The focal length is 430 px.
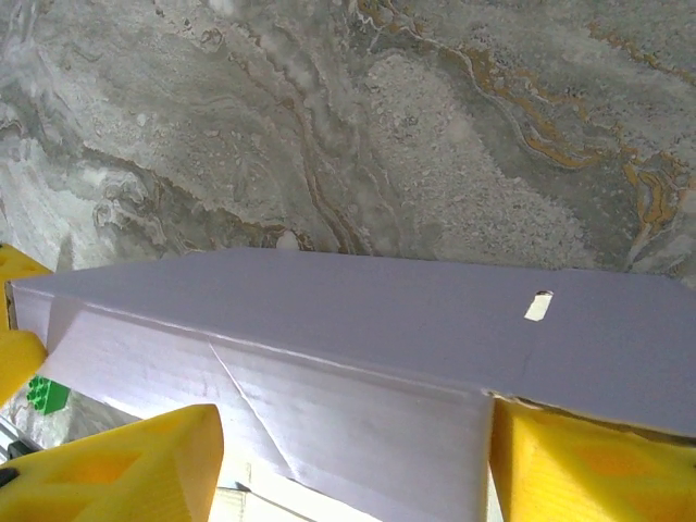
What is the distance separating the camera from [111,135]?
1.201 ft

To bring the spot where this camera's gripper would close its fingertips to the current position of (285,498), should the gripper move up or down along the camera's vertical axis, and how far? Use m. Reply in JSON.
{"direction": "down", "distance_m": 0.131}

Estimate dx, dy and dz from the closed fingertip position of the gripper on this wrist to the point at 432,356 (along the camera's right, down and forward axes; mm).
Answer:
(18, -14, 4)

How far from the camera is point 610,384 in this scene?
8.3cm

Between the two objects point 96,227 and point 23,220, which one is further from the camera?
point 23,220

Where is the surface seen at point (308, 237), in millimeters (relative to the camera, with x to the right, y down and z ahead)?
(-26, -15, 272)

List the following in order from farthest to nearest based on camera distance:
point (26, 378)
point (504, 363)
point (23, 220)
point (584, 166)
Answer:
point (23, 220) → point (584, 166) → point (26, 378) → point (504, 363)

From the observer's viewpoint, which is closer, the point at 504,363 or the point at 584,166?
the point at 504,363

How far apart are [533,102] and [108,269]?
0.22 m

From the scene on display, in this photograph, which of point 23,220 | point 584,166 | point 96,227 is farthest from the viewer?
point 23,220

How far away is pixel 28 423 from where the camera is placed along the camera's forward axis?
1.588 ft

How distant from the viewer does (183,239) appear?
0.33m

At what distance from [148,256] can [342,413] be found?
0.31 metres

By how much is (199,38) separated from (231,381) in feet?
0.93

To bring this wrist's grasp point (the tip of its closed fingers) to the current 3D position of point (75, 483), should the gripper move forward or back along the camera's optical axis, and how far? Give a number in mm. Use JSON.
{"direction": "back", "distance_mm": 32}

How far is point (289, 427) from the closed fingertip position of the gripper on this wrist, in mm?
21

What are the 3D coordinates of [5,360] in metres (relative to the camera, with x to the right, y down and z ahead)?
(-0.125, 0.036, 0.153)

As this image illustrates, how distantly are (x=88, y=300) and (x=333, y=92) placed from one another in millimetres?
177

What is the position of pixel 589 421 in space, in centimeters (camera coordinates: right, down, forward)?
(4.2, 2.8, 7.4)

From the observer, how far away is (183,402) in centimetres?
12.6

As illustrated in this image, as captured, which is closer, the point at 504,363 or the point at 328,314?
the point at 504,363

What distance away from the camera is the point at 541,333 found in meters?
0.11

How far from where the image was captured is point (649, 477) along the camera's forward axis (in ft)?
0.20

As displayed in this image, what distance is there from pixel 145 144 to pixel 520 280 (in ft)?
1.01

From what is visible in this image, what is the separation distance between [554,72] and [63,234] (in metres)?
0.44

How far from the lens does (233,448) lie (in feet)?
0.39

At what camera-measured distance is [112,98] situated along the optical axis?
361 millimetres
